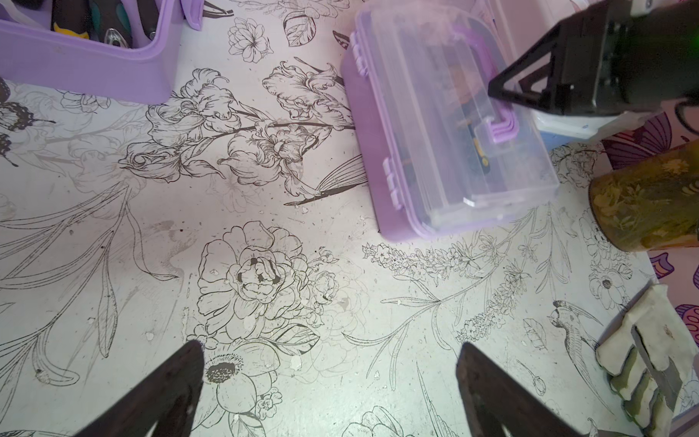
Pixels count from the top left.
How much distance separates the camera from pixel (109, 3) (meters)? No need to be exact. 0.24 metres
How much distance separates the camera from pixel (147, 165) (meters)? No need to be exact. 0.24 metres
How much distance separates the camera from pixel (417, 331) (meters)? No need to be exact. 0.31 metres
